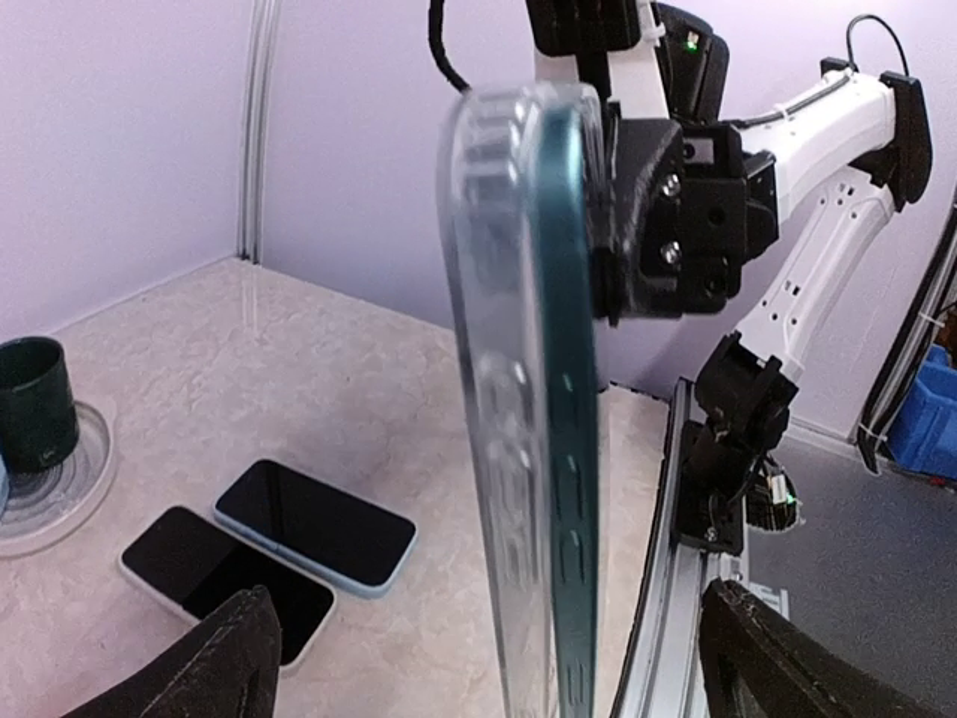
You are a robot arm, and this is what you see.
A person stands across from the camera looking straight at it. To that person, is the dark cup on the left or right side of the phone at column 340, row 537?
Options: left | right
right
Which direction, left or right, do you sweep the phone to get it closer to the gripper, as the camera sees it?
Options: right | left
right
Measured horizontally, which side edge of the photo is a longer distance from the dark cup: left or right?
Options: right | left
right
